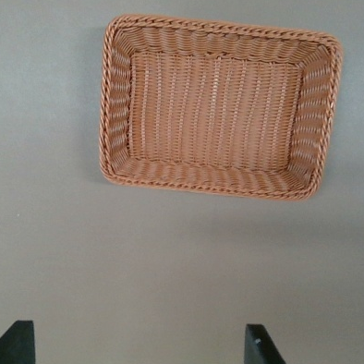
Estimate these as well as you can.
- alignment move for the basket at (220, 182)? Report lengths in cm.
- 10.2 centimeters to the right / 6.7 centimeters up
- how far is the basket at (220, 182) in front of gripper along the direction its pointing
Report lengths in cm.
- 42.0 centimeters
